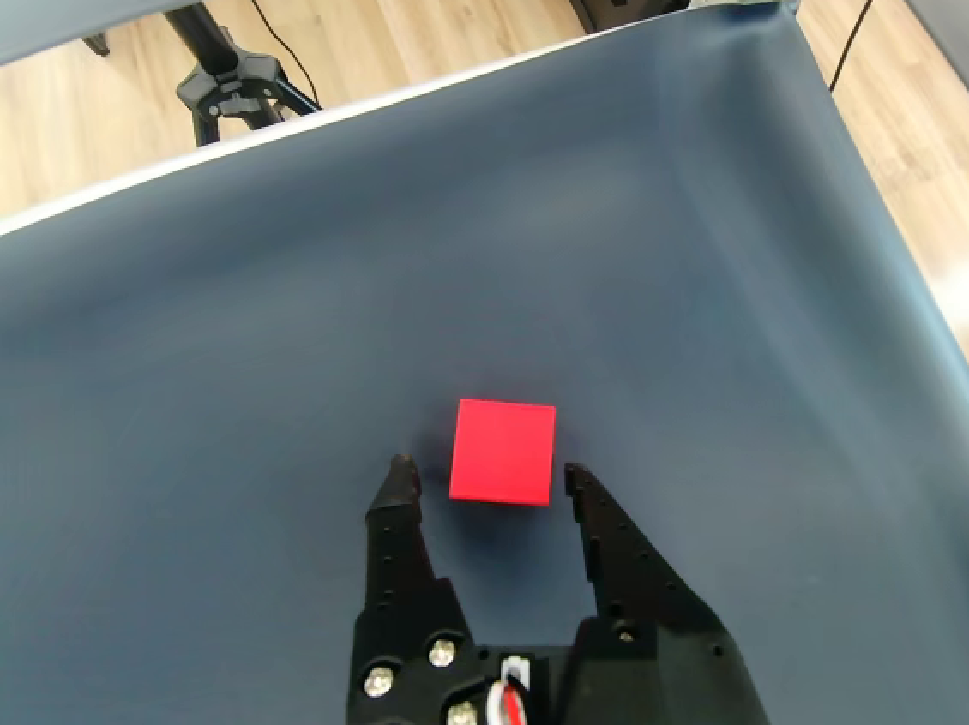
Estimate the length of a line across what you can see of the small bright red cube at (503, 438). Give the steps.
Physical size ~ 3.0 cm
Edges: (499, 502), (506, 403)
Size in the image = sqrt((506 - 499)**2 + (502 - 403)**2) = 99 px
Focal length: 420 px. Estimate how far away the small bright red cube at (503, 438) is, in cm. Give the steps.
Distance from the camera = focal length * physical size / size in the image = 420 * 3.0 / 99 = 12.7 cm
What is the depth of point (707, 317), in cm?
16.0
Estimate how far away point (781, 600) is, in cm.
14.6
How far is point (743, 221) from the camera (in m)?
0.17
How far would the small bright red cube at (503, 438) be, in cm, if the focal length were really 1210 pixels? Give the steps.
Distance from the camera = focal length * physical size / size in the image = 1210 * 3.0 / 99 = 36.7 cm
